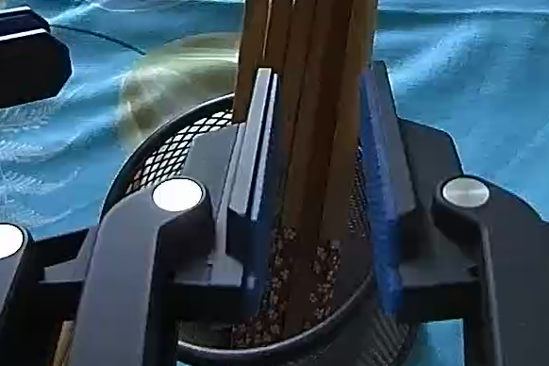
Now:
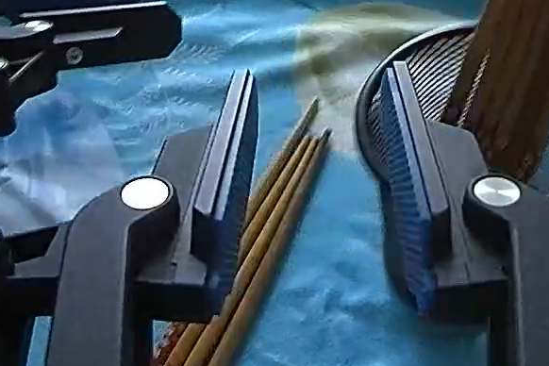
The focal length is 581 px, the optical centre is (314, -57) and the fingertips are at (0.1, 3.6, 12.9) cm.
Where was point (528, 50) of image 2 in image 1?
[299, 112]
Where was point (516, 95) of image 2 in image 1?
[294, 171]
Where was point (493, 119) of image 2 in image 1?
[276, 203]
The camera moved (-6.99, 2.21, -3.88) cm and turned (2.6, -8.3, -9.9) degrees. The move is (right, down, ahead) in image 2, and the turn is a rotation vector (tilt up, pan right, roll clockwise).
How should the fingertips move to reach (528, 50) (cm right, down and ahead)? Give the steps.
In image 1: (299, 112)
Lens distortion: too large to triangulate
Depth ≈ 19.6 cm
Right of the camera ≈ 7.7 cm
Down from the camera ≈ 3.8 cm
Offset = (right, down, depth) − fingertips = (7.7, 3.8, 19.6) − (0.1, 3.6, 12.9) = (7.6, 0.2, 6.7) cm
Between the fingers? no
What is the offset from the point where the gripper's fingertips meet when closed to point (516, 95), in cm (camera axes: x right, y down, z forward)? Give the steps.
In image 1: (294, 171)
Lens distortion: too large to triangulate
Depth ≈ 19.7 cm
Right of the camera ≈ 7.3 cm
Down from the camera ≈ 5.5 cm
Offset = (right, down, depth) − fingertips = (7.3, 5.5, 19.7) − (0.1, 3.6, 12.9) = (7.2, 1.9, 6.8) cm
Between the fingers? no
